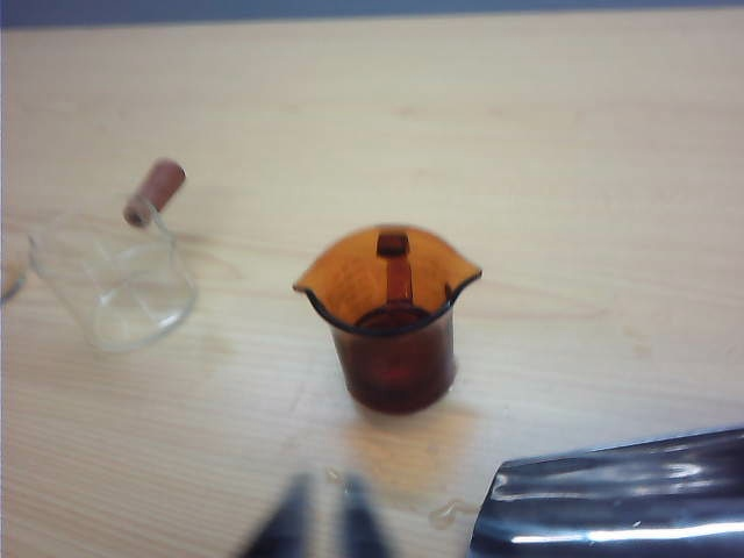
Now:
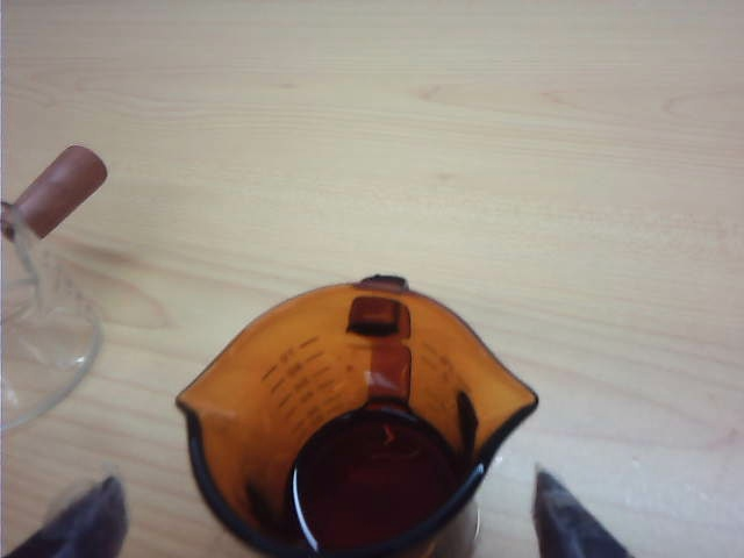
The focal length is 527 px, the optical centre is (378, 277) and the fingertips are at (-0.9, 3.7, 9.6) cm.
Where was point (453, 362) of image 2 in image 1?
[438, 262]
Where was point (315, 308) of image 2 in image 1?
[359, 240]
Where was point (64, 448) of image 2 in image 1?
[189, 351]
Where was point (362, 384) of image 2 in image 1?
[383, 289]
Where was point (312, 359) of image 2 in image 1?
[357, 272]
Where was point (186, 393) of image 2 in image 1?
[302, 282]
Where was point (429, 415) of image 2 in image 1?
[423, 304]
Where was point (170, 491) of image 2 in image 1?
[267, 367]
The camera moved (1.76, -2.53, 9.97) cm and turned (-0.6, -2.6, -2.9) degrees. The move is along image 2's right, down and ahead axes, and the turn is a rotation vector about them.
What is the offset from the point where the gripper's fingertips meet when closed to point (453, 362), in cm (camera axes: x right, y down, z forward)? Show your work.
Same point in image 1: (438, 262)
Lens distortion: small
With the camera's turn undone = (438, 262) rotated by (0.6, 2.6, 2.9) degrees = (463, 260)
Shift in y = 260 - 362 = -102 px
Pixels from centre = 260 - 277 = -17 px
Depth = (focal length * move down - pixels from centre * move ahead) / shift = (527 * (-2.53) - (-17) * 9.97) / (-102) = (-1333.31 - (-169.49)) / (-102) = -1163.82 / (-102) = 11.4 cm
Right of the camera = (x - centre x) * depth / focal length = (453 - 378) * 11.4 / 527 = 1.6 cm
Down from the camera = (y - centre y) * depth / focal length = (362 - 277) * 11.4 / 527 = 1.8 cm
From the fingertips = (right, down, depth) - fingertips = (1.6, 1.8, 11.4) - (-0.9, 3.7, 9.6) = (2.5, -1.9, 1.8) cm
Between the fingers? no
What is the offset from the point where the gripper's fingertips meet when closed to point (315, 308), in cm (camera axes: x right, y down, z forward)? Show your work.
Same point in image 1: (359, 240)
Lens distortion: small
With the camera's turn undone = (359, 240) rotated by (0.6, 2.6, 2.9) degrees = (385, 234)
Shift in y = 234 - 308 = -74 px
Pixels from centre = 234 - 277 = -43 px
Depth = (focal length * move down - pixels from centre * move ahead) / shift = (527 * (-2.53) - (-43) * 9.97) / (-74) = (-1333.31 - (-428.71)) / (-74) = -904.6 / (-74) = 12.2 cm
Right of the camera = (x - centre x) * depth / focal length = (315 - 378) * 12.2 / 527 = -1.5 cm
Down from the camera = (y - centre y) * depth / focal length = (308 - 277) * 12.2 / 527 = 0.7 cm
From the fingertips = (right, down, depth) - fingertips = (-1.5, 0.7, 12.2) - (-0.9, 3.7, 9.6) = (-0.6, -3.0, 2.6) cm
Between the fingers? no
